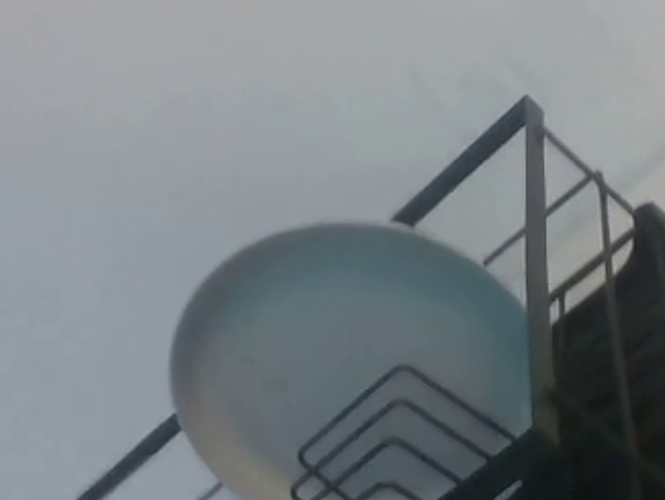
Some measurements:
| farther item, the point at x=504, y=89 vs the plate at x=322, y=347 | the point at x=504, y=89 |
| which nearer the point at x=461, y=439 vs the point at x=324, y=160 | the point at x=461, y=439 |
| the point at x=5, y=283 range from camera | 0.876 m |
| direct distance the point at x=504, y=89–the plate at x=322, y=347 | 0.268 m |
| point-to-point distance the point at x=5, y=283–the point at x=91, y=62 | 0.176 m |
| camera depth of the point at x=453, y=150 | 0.804 m |
